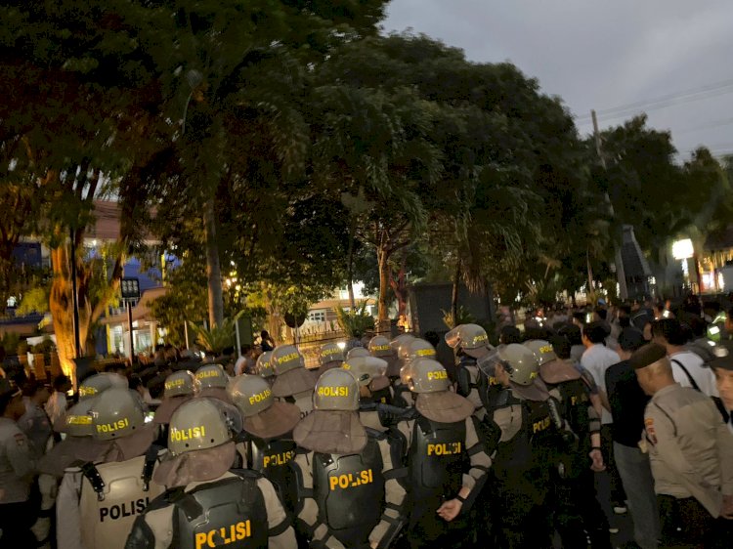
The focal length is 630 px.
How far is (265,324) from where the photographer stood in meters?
35.8

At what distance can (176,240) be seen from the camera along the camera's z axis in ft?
56.0

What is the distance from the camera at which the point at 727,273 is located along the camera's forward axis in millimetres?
30047

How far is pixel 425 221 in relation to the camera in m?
15.5

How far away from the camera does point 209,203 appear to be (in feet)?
46.4

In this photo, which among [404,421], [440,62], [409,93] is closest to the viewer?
[404,421]

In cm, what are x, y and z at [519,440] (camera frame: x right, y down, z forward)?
(118, 128, 487)

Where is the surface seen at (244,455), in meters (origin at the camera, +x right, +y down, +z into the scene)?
(-0.91, 1.36, 4.74)

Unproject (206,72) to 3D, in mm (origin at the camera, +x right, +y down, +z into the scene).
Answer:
(-3247, -4102, 12844)

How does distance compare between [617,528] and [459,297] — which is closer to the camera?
[617,528]

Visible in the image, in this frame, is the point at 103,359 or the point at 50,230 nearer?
the point at 50,230

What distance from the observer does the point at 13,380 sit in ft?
26.1

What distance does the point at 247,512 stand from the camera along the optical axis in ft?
10.1

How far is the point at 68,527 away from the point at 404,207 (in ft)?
40.3

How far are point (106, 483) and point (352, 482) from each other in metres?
1.45

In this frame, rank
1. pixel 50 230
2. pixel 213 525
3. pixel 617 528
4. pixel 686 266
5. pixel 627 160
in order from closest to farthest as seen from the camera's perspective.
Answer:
pixel 213 525
pixel 617 528
pixel 50 230
pixel 627 160
pixel 686 266

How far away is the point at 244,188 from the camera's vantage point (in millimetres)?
15688

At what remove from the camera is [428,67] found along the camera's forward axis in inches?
727

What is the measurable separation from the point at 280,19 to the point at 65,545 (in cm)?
1304

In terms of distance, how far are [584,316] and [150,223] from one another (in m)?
11.0

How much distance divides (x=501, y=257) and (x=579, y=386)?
12682 millimetres

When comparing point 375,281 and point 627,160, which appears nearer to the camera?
point 627,160

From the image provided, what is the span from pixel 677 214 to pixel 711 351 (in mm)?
36702
